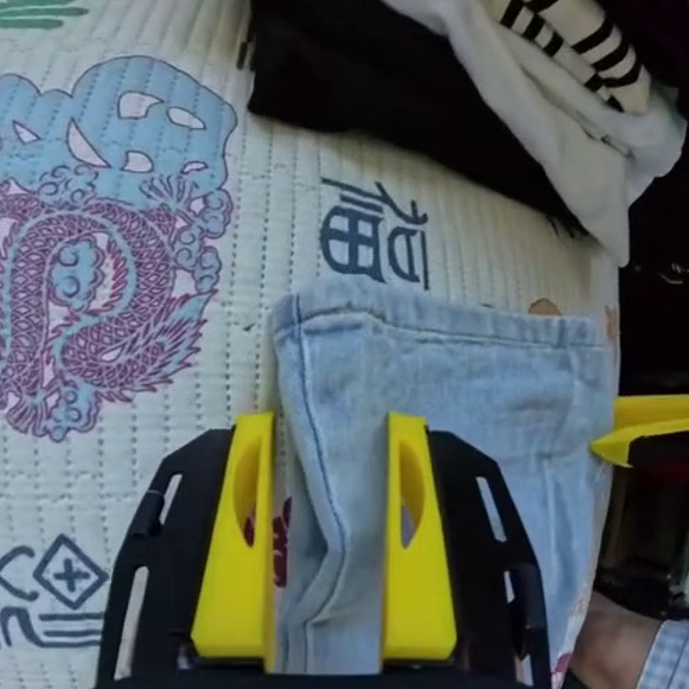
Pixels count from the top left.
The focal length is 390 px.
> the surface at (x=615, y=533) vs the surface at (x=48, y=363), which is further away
surface at (x=615, y=533)
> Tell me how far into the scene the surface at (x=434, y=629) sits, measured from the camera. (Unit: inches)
2.2
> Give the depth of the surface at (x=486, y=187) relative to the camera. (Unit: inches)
9.7
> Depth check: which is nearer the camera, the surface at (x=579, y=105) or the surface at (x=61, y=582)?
surface at (x=61, y=582)
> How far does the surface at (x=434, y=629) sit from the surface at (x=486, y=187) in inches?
10.2
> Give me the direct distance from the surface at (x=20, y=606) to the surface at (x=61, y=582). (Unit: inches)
0.9
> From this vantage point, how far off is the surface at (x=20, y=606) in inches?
3.8
